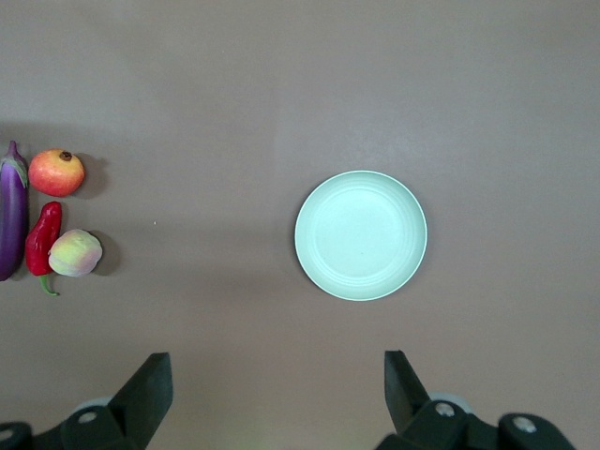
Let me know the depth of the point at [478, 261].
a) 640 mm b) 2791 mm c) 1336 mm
a
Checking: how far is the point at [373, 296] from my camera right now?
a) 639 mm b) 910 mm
a
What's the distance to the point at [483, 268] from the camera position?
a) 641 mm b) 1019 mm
a
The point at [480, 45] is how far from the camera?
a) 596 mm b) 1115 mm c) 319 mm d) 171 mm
a
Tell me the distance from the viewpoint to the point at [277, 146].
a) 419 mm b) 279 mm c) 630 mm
c
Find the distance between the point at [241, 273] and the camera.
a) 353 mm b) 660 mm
b
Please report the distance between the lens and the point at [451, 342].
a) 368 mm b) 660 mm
b
